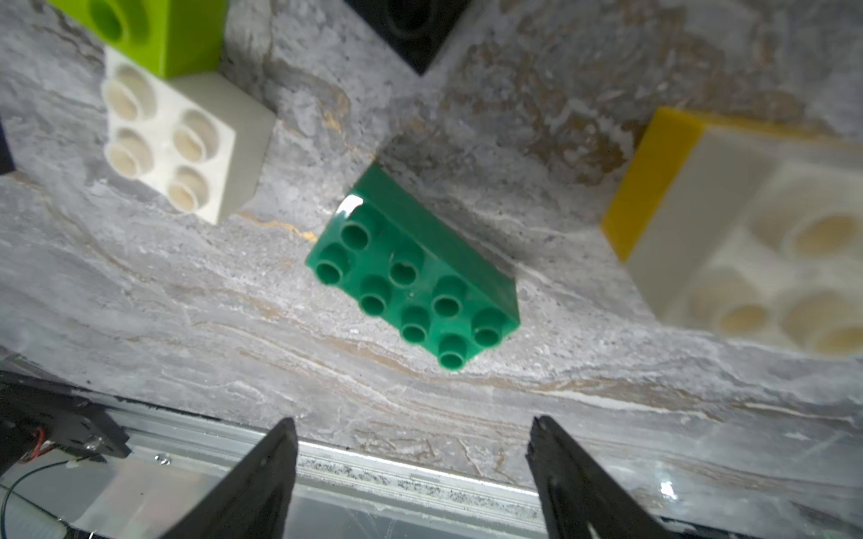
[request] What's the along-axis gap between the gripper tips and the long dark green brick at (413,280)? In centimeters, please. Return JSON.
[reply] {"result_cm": 1}
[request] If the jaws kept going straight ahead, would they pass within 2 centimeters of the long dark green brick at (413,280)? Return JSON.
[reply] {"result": false}
